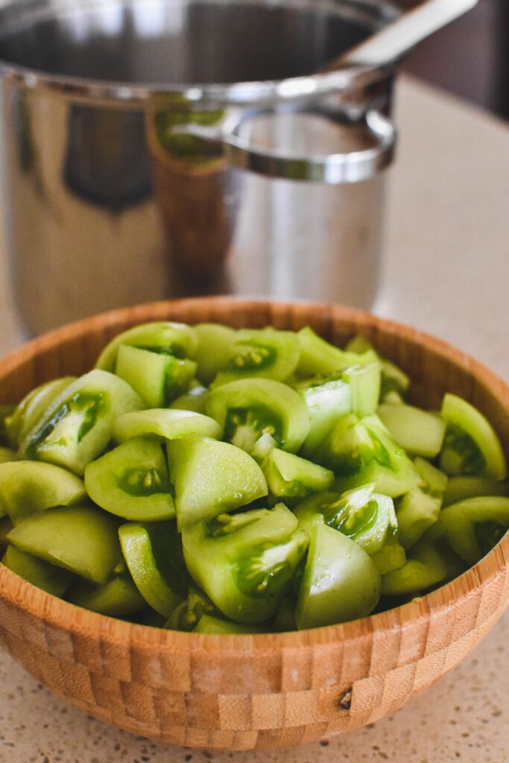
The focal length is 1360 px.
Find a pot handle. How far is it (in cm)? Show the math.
Position in the image: (308, 163)
Edges: (178, 130), (391, 156)
Size in pixels = sqrt((391 - 178)**2 + (156 - 130)**2) = 215 px
Actual size ~ 11.8 cm
Distance = focal length * actual size / size in pixels = 1360 * 11.8 / 215 = 74.6 cm
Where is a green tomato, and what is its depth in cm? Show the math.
Position in the image: (245, 560)
Edges: (194, 580), (305, 536)
Size in pixels = sqrt((305 - 194)**2 + (580 - 536)**2) = 119 px
Actual size ~ 4.7 cm
Distance = focal length * actual size / size in pixels = 1360 * 4.7 / 119 = 53.7 cm
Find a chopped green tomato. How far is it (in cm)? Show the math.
Position in the image: (81, 420)
Edges: (35, 458), (125, 382)
Size in pixels = sqrt((125 - 35)**2 + (458 - 382)**2) = 118 px
Actual size ~ 5.2 cm
Distance = focal length * actual size / size in pixels = 1360 * 5.2 / 118 = 59.9 cm
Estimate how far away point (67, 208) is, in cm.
79.1
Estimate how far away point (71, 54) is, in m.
0.982
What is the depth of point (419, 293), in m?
0.976
